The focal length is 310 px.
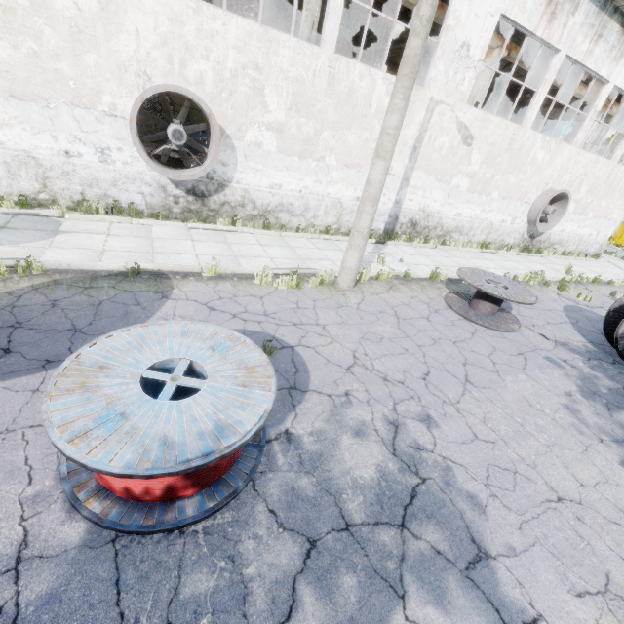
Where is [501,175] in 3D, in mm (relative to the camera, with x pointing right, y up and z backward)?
(8709, 6291, -14328)

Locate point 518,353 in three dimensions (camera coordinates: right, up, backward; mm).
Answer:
(4730, -950, -7156)

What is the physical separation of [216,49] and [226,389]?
30.2 feet

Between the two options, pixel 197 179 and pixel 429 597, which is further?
pixel 197 179

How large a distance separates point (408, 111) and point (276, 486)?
12.3 meters

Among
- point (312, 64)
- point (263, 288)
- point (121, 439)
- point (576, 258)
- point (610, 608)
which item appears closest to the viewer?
point (121, 439)

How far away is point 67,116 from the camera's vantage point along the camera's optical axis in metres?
7.69

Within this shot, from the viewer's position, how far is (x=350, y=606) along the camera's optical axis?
2613 millimetres

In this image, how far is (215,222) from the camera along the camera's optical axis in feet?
34.2

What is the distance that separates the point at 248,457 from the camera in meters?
3.52

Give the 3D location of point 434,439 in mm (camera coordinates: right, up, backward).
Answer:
(1723, -1792, -4395)

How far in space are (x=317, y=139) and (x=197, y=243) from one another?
531 centimetres

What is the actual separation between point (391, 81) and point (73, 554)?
13.1 m

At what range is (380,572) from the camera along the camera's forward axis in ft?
9.42

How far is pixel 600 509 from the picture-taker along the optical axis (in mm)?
3982

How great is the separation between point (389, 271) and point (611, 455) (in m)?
6.05

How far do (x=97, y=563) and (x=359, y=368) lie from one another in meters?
4.01

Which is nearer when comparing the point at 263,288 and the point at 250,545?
the point at 250,545

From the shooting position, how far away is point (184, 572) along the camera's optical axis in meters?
2.57

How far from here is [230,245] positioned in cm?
909

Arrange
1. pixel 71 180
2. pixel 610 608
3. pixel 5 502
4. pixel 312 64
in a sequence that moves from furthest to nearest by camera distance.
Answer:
1. pixel 312 64
2. pixel 71 180
3. pixel 610 608
4. pixel 5 502

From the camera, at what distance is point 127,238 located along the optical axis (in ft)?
26.1

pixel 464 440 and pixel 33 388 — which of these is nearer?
pixel 33 388
